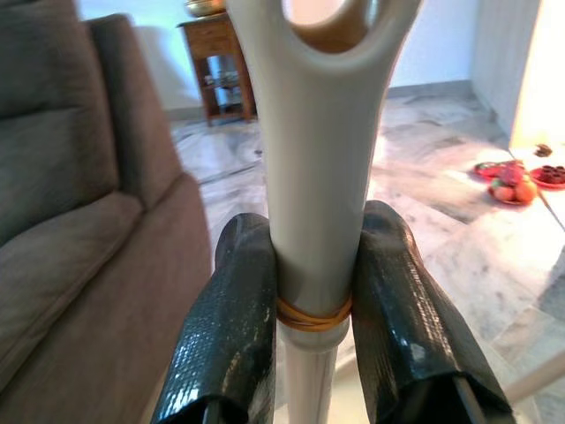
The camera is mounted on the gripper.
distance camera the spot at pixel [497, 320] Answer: ~0.982 m
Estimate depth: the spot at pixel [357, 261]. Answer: ~0.082 m
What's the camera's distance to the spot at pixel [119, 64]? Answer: ~0.767 m
